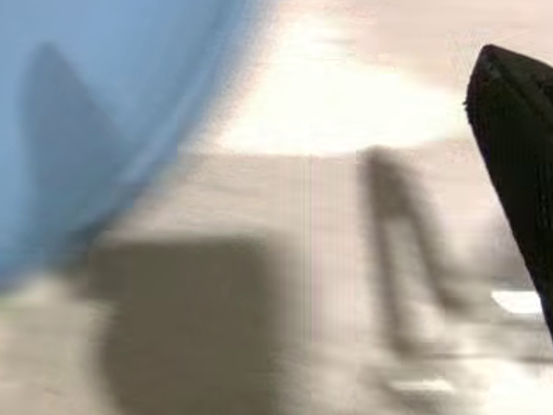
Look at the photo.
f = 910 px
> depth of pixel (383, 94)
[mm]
175 millimetres
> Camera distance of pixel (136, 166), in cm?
18.1 centimetres
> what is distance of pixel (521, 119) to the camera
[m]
0.108 metres
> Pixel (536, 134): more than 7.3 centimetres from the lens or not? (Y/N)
Y
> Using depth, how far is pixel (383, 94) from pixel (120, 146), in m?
0.052 metres
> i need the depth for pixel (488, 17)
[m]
0.175 metres
